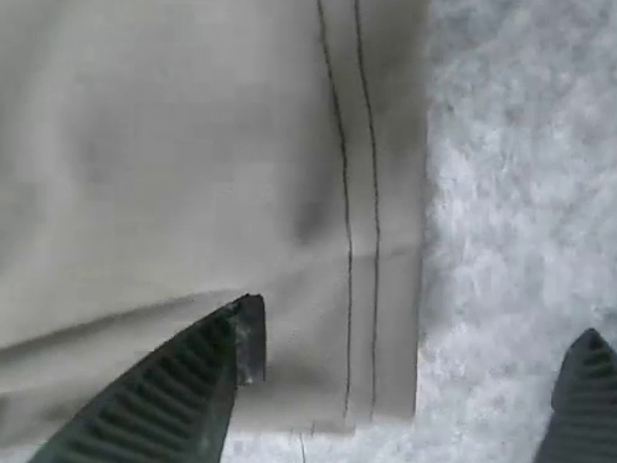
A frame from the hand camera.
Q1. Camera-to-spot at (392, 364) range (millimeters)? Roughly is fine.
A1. around 175 millimeters

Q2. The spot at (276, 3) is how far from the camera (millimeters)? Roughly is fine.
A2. around 117 millimeters

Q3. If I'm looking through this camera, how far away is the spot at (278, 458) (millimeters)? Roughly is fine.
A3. around 203 millimeters

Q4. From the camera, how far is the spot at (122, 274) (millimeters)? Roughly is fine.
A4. around 156 millimeters

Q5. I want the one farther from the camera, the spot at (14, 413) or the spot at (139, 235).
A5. the spot at (14, 413)

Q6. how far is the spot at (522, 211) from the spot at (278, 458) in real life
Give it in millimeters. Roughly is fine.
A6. around 123 millimeters

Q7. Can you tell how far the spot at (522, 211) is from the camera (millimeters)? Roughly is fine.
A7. around 145 millimeters

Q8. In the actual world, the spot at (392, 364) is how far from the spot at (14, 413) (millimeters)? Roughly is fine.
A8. around 123 millimeters

